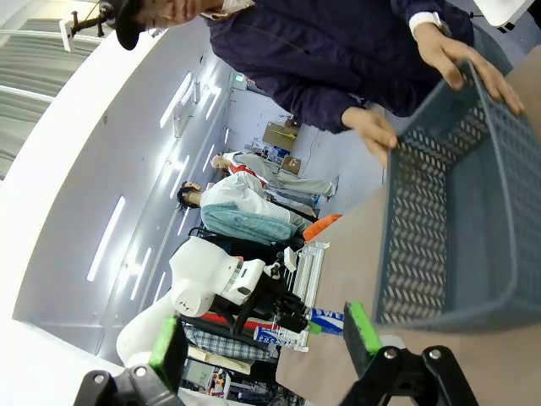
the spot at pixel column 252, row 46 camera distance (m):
0.621
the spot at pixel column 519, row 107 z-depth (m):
0.275
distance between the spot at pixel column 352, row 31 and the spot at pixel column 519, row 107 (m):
0.391
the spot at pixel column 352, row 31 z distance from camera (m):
0.548
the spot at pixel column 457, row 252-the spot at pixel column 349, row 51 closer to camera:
spot at pixel column 457, row 252
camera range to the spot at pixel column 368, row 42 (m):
0.555
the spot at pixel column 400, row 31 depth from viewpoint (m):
0.525
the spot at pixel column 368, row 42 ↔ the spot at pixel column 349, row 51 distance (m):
0.047
